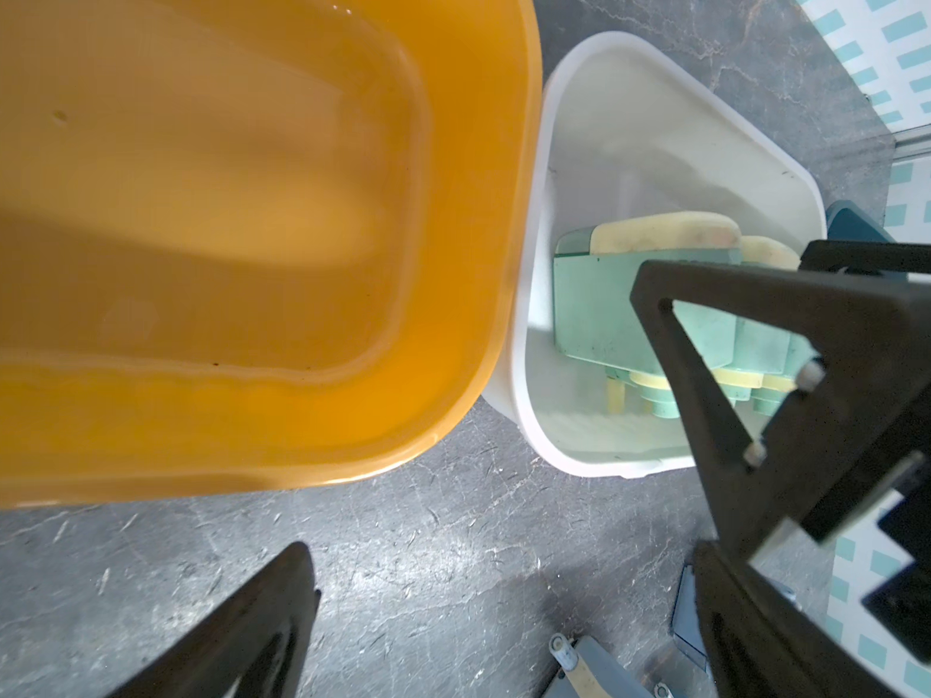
- How far off are the gripper fingertips from the white bin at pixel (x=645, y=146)?
- 20.7 cm
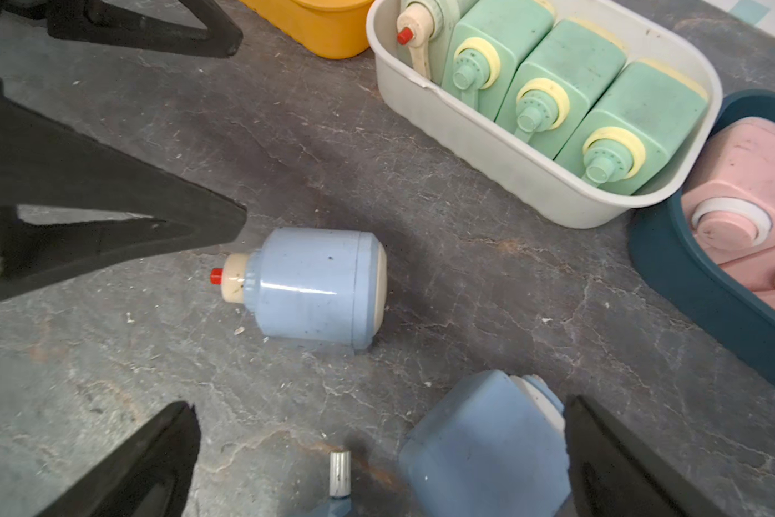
- How far off are the gripper fingertips from the white storage box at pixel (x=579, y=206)?
- 21.7 cm
